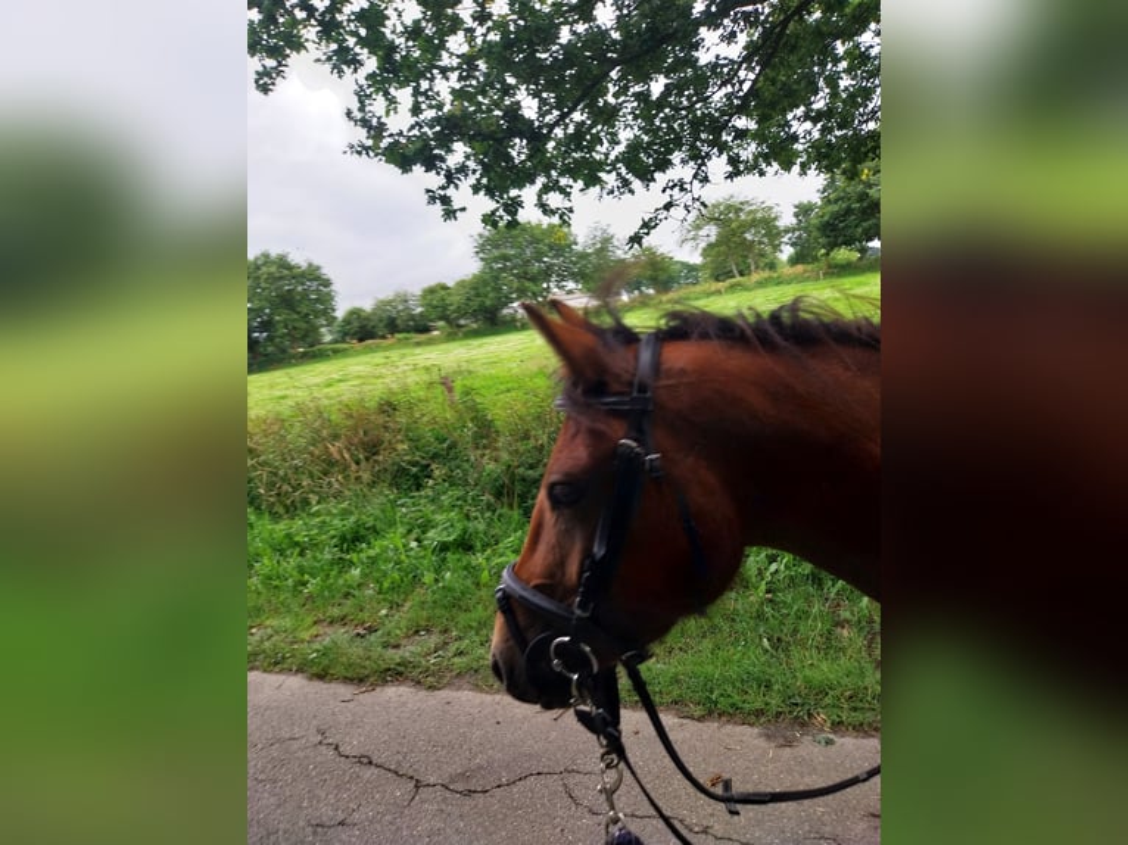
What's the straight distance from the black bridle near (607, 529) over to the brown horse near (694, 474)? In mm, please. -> 168 mm
